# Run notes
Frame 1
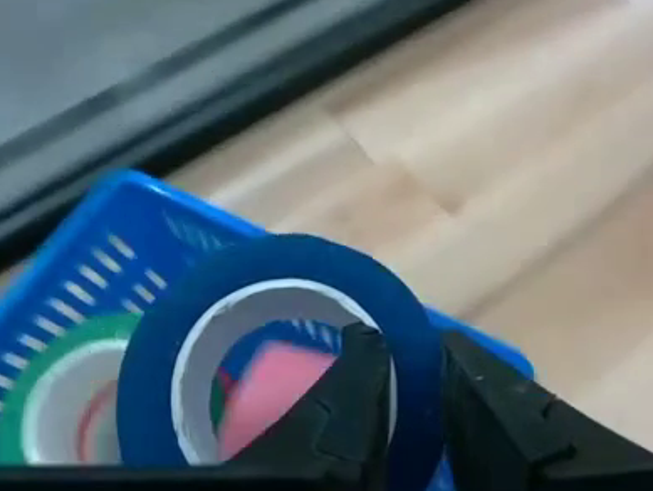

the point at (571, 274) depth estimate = 8.7 in
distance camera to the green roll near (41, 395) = 6.6 in
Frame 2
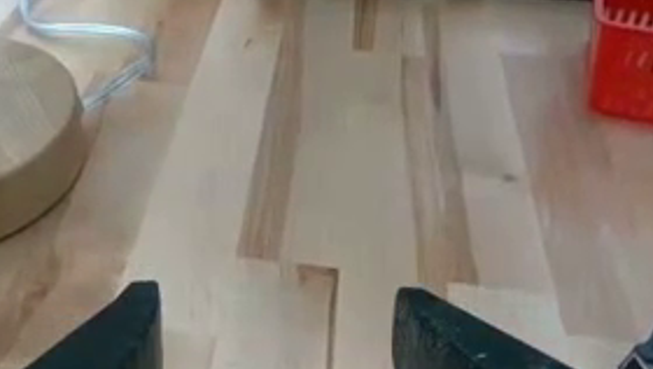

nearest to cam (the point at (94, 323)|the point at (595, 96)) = the point at (94, 323)
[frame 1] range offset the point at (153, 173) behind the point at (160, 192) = 2.8 in
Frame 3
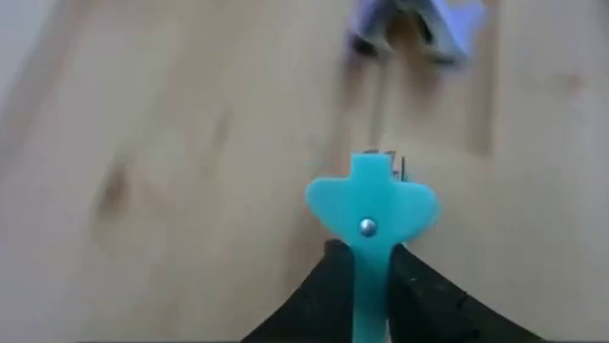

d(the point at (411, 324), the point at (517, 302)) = 3.0 in
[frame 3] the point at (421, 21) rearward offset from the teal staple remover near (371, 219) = 1.9 in
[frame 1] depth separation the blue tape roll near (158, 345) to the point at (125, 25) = 10.7 in
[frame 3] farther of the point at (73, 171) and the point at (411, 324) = the point at (73, 171)
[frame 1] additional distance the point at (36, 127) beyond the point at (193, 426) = 9.0 in
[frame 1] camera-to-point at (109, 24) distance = 15.0 in
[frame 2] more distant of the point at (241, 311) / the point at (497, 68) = the point at (497, 68)
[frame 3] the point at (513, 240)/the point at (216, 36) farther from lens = the point at (216, 36)
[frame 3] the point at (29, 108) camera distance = 5.9 in
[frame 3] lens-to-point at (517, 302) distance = 5.0 in
